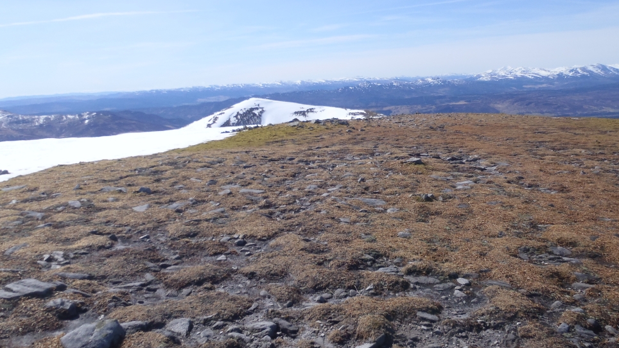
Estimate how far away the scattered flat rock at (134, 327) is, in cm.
404.8
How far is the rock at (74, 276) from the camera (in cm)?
546.0
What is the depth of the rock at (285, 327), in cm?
394.3
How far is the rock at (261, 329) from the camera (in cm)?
390.2
